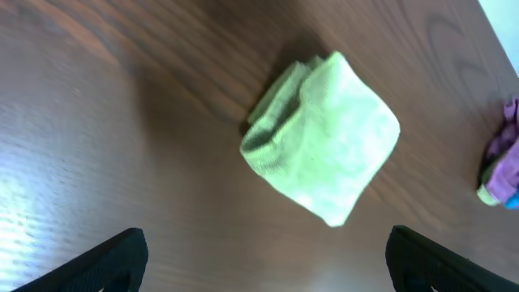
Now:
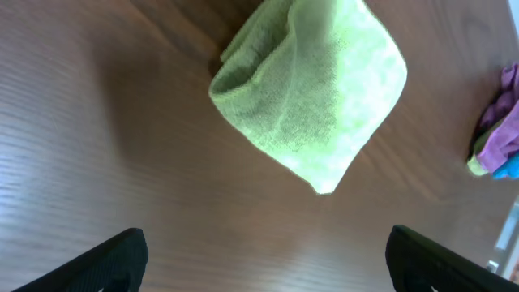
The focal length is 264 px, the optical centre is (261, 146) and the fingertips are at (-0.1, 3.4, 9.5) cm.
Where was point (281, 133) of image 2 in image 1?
[297, 179]
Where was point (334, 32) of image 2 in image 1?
[336, 100]
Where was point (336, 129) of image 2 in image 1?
[341, 173]
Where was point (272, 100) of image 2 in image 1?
[288, 154]
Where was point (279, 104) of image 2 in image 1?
[294, 157]
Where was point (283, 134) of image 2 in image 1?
[298, 180]
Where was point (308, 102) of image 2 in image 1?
[318, 154]
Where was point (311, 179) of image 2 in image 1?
[323, 215]
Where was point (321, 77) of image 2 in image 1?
[327, 133]
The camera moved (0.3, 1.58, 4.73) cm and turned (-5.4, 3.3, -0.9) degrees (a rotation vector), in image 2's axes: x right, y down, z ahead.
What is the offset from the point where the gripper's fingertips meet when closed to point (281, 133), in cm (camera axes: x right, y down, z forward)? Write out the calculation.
Match in image 1: (297, 179)
Lens distortion: small
Without the rotation = (297, 179) rotated by (5.4, -3.3, 0.9) degrees = (281, 154)
Disparity in y = 154 − 133 = 21 px
Pixels from centre = 154 − 146 = 8 px
Depth = (focal length × move down − pixels from centre × move ahead) / disparity = (264 × 1.58 − 8 × 4.73) / 21 = (417.12 − 37.84) / 21 = 379.28 / 21 = 18.1 cm
Right of the camera = (x − centre x) × depth / focal length = (281 − 261) × 18.1 / 264 = 1.4 cm
Down from the camera = (y − centre y) × depth / focal length = (133 − 146) × 18.1 / 264 = -0.9 cm
From the fingertips = (right, down, depth) − fingertips = (1.4, -0.9, 18.1) − (-0.1, 3.4, 9.5) = (1.5, -4.3, 8.6) cm
Is that point where the fingertips would close? no
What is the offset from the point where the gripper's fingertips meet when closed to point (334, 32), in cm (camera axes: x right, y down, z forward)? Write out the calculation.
Match in image 1: (336, 100)
Lens distortion: small
Without the rotation = (336, 100) rotated by (5.4, -3.3, 0.9) degrees = (322, 76)
Disparity in y = 76 − 32 = 44 px
Pixels from centre = 76 − 146 = -70 px
Depth = (focal length × move down − pixels from centre × move ahead) / disparity = (264 × 1.58 − (-70) × 4.73) / 44 = (417.12 − (-331.1)) / 44 = 748.22 / 44 = 17.0 cm
Right of the camera = (x − centre x) × depth / focal length = (334 − 261) × 17.0 / 264 = 4.7 cm
Down from the camera = (y − centre y) × depth / focal length = (32 − 146) × 17.0 / 264 = -7.3 cm
From the fingertips = (right, down, depth) − fingertips = (4.7, -7.3, 17.0) − (-0.1, 3.4, 9.5) = (4.8, -10.7, 7.5) cm
Is that point where the fingertips would close? no
